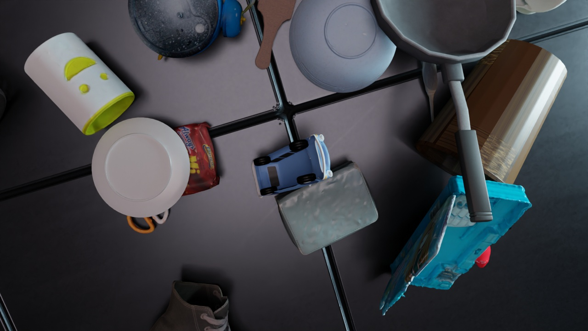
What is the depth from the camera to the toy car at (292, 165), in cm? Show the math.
Opposite edges: (254, 178), (329, 153)
Actual size across the line of sight ~ 10.4 cm
Apparent size = sqrt((329 - 254)**2 + (178 - 153)**2) = 79 px
Focal length ~ 420 px
Depth = focal length * actual size / apparent size = 420 * 10.4 / 79 = 55.3 cm
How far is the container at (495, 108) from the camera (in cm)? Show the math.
Opposite edges: (524, 41), (456, 175)
Actual size across the line of sight ~ 19.7 cm
Apparent size = sqrt((524 - 456)**2 + (175 - 41)**2) = 150 px
Depth = focal length * actual size / apparent size = 420 * 19.7 / 150 = 55.2 cm
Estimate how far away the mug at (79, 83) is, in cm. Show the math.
Opposite edges: (42, 43), (115, 119)
Actual size across the line of sight ~ 13.8 cm
Apparent size = sqrt((115 - 42)**2 + (119 - 43)**2) = 105 px
Depth = focal length * actual size / apparent size = 420 * 13.8 / 105 = 55.2 cm
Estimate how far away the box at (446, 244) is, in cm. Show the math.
Opposite edges: (508, 183), (382, 314)
Actual size across the line of sight ~ 23.5 cm
Apparent size = sqrt((508 - 382)**2 + (314 - 183)**2) = 182 px
Depth = focal length * actual size / apparent size = 420 * 23.5 / 182 = 54.2 cm
